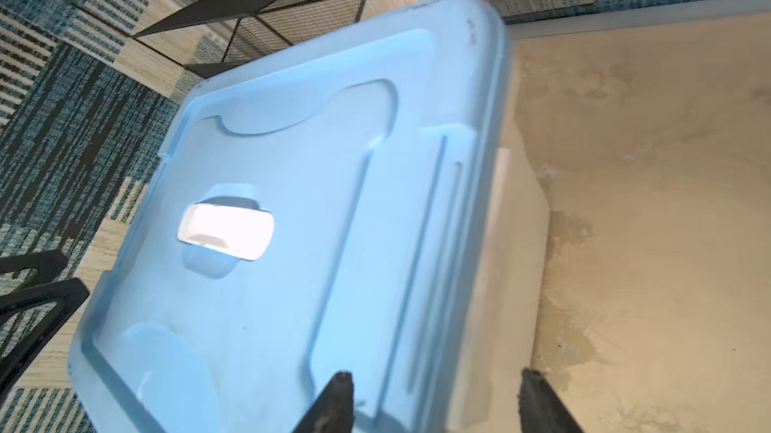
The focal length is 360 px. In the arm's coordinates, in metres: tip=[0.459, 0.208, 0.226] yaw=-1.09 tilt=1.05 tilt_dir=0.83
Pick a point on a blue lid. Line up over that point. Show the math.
Blue lid: pixel (344, 135)
Spot straight below the gripper: (583, 395)
Offset right in the picture ≈ -0.061 m
Offset up in the picture ≈ 0.108 m
Picture right, in the arm's axes = (cos(yaw), sin(yaw)) = (cos(-1.09), sin(-1.09)) = (0.462, -0.887)
Picture up, in the arm's axes = (-sin(yaw), cos(yaw)) = (0.887, 0.462)
Move = offset right * picture right + offset up * picture up = -0.061 * (0.462, -0.887) + 0.108 * (0.887, 0.462) = (0.068, 0.104) m
New position = tip + move = (0.459, 0.208) + (0.068, 0.104) = (0.527, 0.312) m
Distance to move = sqrt(0.068^2 + 0.104^2) = 0.124 m
Already lined up (within 0.02 m)? 0.124 >= 0.02, so no
